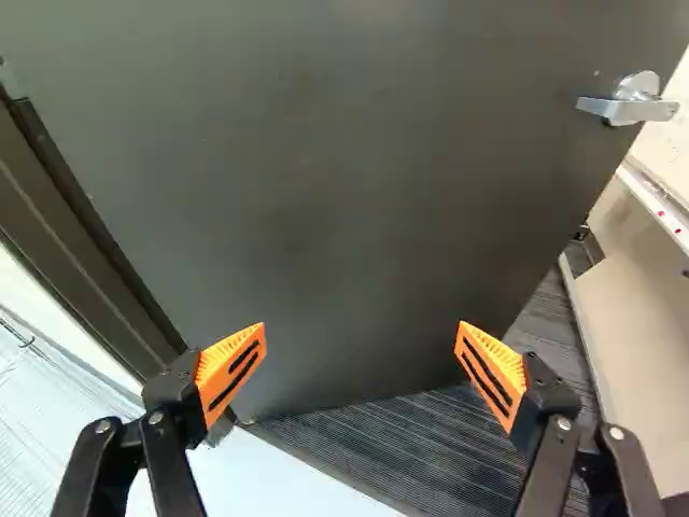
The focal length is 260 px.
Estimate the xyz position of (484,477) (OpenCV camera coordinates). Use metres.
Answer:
(0.432, 0.683, 0.825)

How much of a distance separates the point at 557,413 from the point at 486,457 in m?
1.026

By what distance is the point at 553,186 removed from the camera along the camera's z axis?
46.5cm

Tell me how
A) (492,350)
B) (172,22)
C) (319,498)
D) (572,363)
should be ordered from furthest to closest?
(572,363) > (319,498) > (172,22) > (492,350)

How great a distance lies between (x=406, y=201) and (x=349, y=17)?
0.807ft

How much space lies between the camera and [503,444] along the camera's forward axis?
0.894 m

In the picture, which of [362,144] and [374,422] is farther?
[374,422]

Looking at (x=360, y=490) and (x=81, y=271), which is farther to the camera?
(x=360, y=490)

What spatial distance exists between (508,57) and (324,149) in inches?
10.29

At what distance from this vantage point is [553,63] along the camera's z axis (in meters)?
0.329

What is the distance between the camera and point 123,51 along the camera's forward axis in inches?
10.20

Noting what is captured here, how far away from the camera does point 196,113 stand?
30.9cm

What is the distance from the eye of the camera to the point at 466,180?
0.428 meters

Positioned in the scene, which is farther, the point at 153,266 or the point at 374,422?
the point at 374,422

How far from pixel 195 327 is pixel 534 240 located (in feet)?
2.516

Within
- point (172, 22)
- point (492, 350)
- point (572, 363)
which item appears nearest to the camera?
point (492, 350)

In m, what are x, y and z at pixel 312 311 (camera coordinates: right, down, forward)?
(-0.094, 0.097, 0.591)

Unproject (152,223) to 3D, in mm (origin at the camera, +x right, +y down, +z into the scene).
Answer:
(-311, -72, 393)

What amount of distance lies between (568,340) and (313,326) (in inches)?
50.24

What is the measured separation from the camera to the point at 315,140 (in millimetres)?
351

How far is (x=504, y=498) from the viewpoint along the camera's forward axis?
2.574ft

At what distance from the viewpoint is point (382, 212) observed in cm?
44.4

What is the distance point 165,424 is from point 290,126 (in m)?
0.342
